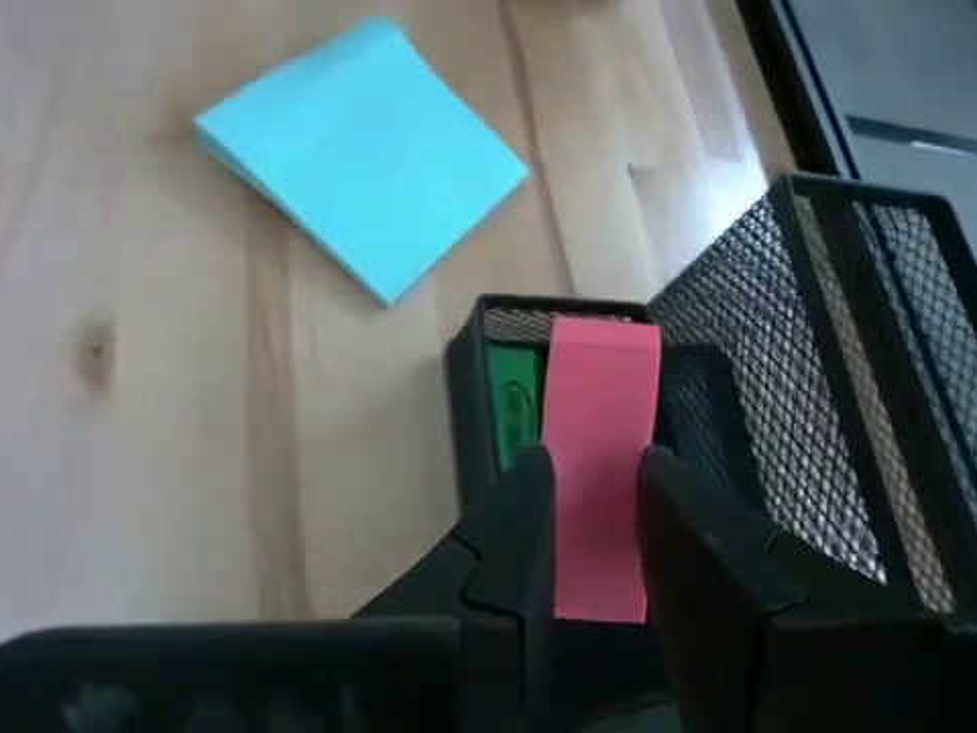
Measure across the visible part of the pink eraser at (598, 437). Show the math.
True size ≈ 4.8 cm
Edges: (588, 620), (605, 321)
Size in the image = √((605 − 588)² + (620 − 321)²) = 299 px
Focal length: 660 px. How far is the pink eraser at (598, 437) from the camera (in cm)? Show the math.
Depth = focal length × true size ÷ size in the image = 660 × 4.8 ÷ 299 = 10.6 cm
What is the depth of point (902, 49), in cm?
224.3
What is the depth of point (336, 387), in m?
0.190
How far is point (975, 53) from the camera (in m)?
2.450
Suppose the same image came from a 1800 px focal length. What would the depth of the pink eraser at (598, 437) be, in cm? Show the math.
Depth = focal length × true size ÷ size in the image = 1800 × 4.8 ÷ 299 = 28.9 cm
